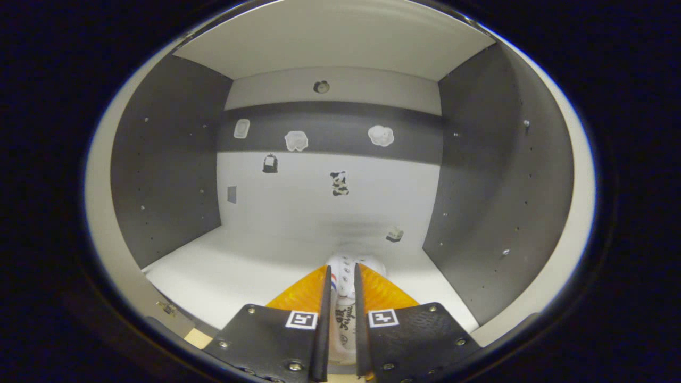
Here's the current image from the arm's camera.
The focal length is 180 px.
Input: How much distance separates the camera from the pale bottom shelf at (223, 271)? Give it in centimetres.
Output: 19.8 cm from the camera.
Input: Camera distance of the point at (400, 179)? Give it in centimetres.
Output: Approximately 29.5 cm.
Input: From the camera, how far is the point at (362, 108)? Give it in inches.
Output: I'd say 10.6 in.
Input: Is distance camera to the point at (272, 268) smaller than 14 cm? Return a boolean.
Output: False
